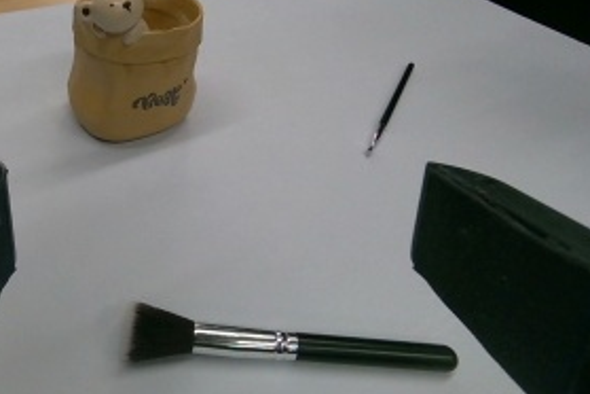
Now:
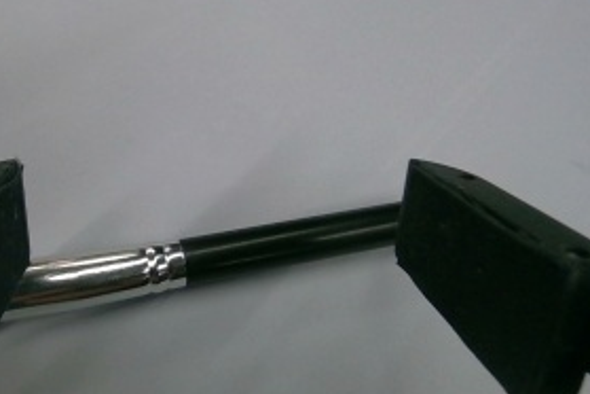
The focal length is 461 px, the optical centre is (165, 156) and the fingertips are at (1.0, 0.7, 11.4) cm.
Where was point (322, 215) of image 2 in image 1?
[380, 338]
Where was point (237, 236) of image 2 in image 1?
[328, 339]
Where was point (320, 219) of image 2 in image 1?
[380, 341]
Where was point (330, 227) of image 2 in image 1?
[387, 347]
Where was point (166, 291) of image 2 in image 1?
[282, 360]
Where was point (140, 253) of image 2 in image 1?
[272, 333]
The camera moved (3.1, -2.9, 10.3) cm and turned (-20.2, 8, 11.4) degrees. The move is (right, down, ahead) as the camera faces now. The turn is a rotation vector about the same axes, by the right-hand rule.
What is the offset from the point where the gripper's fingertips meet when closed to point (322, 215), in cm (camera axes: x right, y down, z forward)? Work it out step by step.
In image 1: (380, 338)
Lens distortion: small
Without the rotation = (380, 338) rotated by (20.2, -8, -11.4) degrees = (309, 129)
Disparity in y = 129 − 215 = -86 px
Pixels from centre = 129 − 156 = -27 px
Depth = (focal length × move down − pixels from centre × move ahead) ÷ disparity = (461 × (-2.9) − (-27) × 10.3) ÷ (-86) = (-1336.9 − (-278.1)) ÷ (-86) = -1058.8 ÷ (-86) = 12.3 cm
Right of the camera = (x − centre x) × depth ÷ focal length = (322 − 165) × 12.3 ÷ 461 = 4.2 cm
Down from the camera = (y − centre y) × depth ÷ focal length = (215 − 156) × 12.3 ÷ 461 = 1.6 cm
Offset = (right, down, depth) − fingertips = (4.2, 1.6, 12.3) − (1.0, 0.7, 11.4) = (3.2, 0.9, 0.9) cm
Between the fingers? maybe
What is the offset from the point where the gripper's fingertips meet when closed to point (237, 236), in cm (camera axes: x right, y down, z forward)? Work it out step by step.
In image 1: (328, 339)
Lens distortion: small
Without the rotation = (328, 339) rotated by (20.2, -8, -11.4) degrees = (265, 139)
Disparity in y = 139 − 236 = -97 px
Pixels from centre = 139 − 156 = -17 px
Depth = (focal length × move down − pixels from centre × move ahead) ÷ disparity = (461 × (-2.9) − (-17) × 10.3) ÷ (-97) = (-1336.9 − (-175.1)) ÷ (-97) = -1161.8 ÷ (-97) = 12.0 cm
Right of the camera = (x − centre x) × depth ÷ focal length = (237 − 165) × 12.0 ÷ 461 = 1.9 cm
Down from the camera = (y − centre y) × depth ÷ focal length = (236 − 156) × 12.0 ÷ 461 = 2.1 cm
Offset = (right, down, depth) − fingertips = (1.9, 2.1, 12.0) − (1.0, 0.7, 11.4) = (0.9, 1.4, 0.6) cm
Between the fingers? maybe
